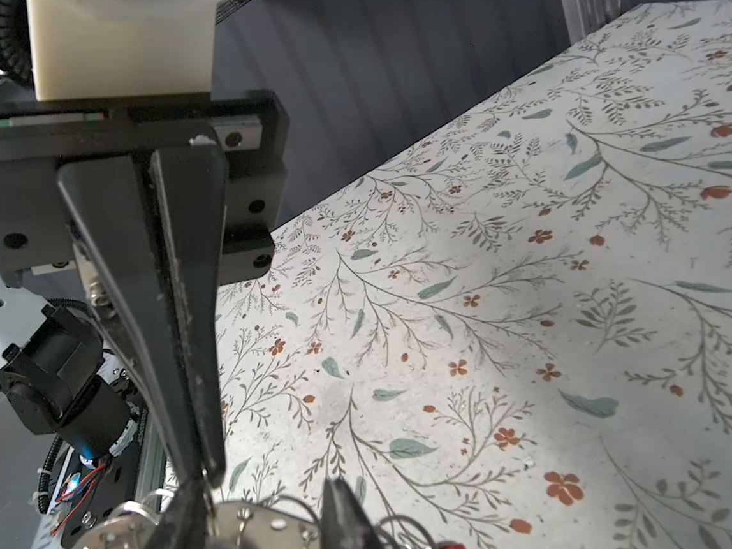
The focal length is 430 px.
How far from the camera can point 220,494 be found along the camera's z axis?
32.3 cm

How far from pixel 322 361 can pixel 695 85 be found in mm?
411

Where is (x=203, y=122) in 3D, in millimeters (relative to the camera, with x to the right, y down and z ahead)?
(-50, -44, 123)

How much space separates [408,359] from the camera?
1.160 feet

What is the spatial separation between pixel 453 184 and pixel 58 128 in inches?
17.78

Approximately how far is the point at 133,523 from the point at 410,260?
0.362 meters

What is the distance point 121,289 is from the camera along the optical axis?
9.4cm

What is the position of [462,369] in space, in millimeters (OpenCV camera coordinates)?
(63, 62, 329)

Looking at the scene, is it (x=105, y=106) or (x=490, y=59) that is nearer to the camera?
(x=105, y=106)

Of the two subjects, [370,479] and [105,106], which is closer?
[105,106]

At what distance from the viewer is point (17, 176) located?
0.313 ft

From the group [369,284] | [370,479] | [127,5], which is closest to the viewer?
[127,5]

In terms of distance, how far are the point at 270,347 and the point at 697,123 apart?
0.407m

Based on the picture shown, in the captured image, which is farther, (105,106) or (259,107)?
(259,107)

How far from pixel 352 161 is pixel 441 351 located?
1.378 ft

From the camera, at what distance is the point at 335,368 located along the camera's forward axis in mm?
376

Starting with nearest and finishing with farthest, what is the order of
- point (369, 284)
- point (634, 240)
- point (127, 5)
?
point (127, 5)
point (634, 240)
point (369, 284)

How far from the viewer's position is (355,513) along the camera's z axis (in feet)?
0.272

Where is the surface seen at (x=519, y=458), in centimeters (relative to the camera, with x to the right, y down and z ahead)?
(8.1, 9.6, 27.2)

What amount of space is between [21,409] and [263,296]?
0.269 m

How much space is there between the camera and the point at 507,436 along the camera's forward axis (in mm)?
284

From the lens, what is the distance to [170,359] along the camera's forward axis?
0.095 m

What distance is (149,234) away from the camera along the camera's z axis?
101mm
